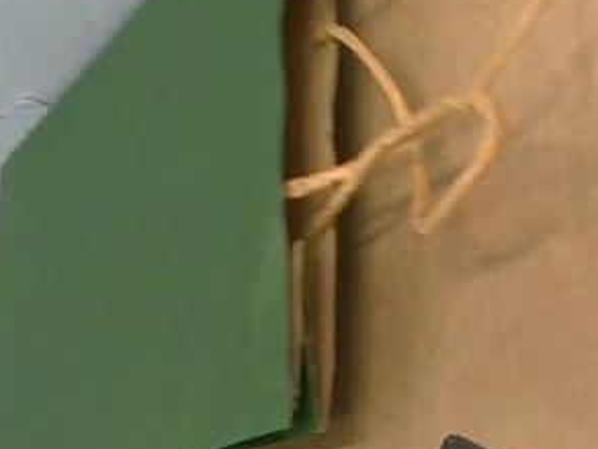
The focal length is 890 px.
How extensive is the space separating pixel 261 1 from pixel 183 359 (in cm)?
12.0

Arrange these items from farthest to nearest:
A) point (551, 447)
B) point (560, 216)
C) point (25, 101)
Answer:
point (25, 101) > point (560, 216) > point (551, 447)

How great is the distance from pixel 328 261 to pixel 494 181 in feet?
0.166

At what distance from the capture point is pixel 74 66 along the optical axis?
1.428 ft

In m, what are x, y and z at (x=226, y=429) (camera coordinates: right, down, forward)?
(-0.021, 0.059, 0.248)

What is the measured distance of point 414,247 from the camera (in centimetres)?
25.7

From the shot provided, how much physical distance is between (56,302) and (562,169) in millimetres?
218

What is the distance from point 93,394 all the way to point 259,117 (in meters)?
0.119

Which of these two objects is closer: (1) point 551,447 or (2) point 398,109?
(1) point 551,447

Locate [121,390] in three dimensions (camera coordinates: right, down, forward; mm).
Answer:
(-62, 58, 302)

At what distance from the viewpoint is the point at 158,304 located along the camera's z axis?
0.300 m

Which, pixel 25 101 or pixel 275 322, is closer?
pixel 275 322

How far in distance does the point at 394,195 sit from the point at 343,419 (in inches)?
2.66

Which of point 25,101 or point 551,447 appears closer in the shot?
point 551,447

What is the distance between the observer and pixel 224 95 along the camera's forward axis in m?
0.304

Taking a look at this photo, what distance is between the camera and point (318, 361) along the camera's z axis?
0.247 meters

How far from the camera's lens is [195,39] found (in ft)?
1.096

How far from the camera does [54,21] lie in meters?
0.408

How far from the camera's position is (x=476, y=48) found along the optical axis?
26.6 centimetres

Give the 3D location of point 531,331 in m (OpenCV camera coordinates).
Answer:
(0.054, 0.026, 0.216)

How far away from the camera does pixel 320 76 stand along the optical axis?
28.7cm

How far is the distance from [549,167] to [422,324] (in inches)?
2.00

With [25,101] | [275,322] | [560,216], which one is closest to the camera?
[560,216]
